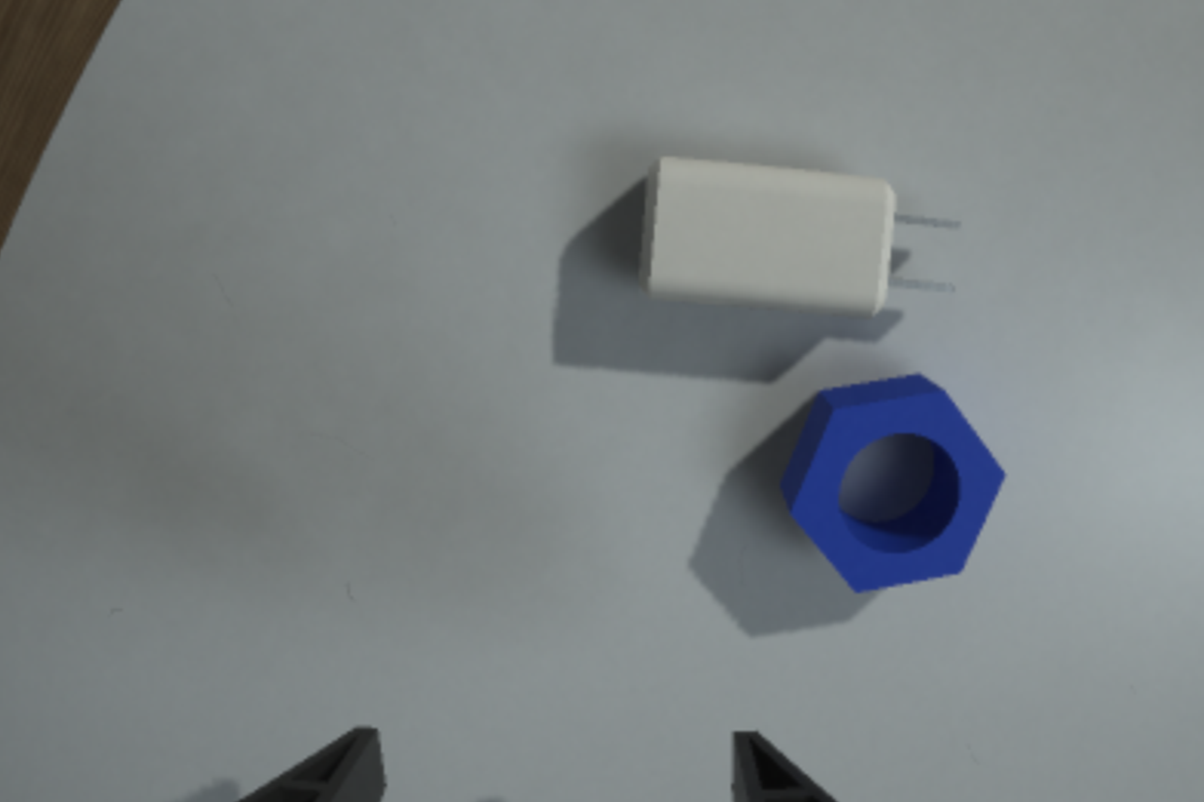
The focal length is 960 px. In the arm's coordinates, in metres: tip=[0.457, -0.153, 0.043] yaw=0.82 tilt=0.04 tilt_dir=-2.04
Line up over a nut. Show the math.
Nut: pixel (913, 533)
Going straight down, the gripper lands at: (584, 630)
Offset right in the image ≈ 0.071 m
Offset up in the image ≈ 0.027 m
Image right, in the arm's axes = (cos(yaw), sin(yaw)) = (cos(0.82), sin(0.82)) = (0.682, 0.731)
Image up, in the arm's axes = (-sin(yaw), cos(yaw)) = (-0.731, 0.682)
Move = offset right · image right + offset up · image up = 0.071 · (0.682, 0.731) + 0.027 · (-0.731, 0.682) = (0.029, 0.070) m
Target = tip + move = (0.457, -0.153) + (0.029, 0.070) = (0.486, -0.083) m
Length of the move = √(0.029² + 0.070²) = 0.076 m
Already lined up (within 0.02 m)? 0.076 ≥ 0.02, so no
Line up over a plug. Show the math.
Plug: pixel (772, 238)
Going straight down, the gripper lands at: (584, 630)
Offset right in the image ≈ 0.039 m
Offset up in the image ≈ 0.087 m
Image right, in the arm's axes = (cos(yaw), sin(yaw)) = (cos(0.82), sin(0.82)) = (0.682, 0.731)
Image up, in the arm's axes = (-sin(yaw), cos(yaw)) = (-0.731, 0.682)
Move = offset right · image right + offset up · image up = 0.039 · (0.682, 0.731) + 0.087 · (-0.731, 0.682) = (-0.037, 0.088) m
Target = tip + move = (0.457, -0.153) + (-0.037, 0.088) = (0.420, -0.065) m
Length of the move = √((-0.037)² + 0.088²) = 0.095 m
Already lined up (within 0.02 m)? 0.095 ≥ 0.02, so no
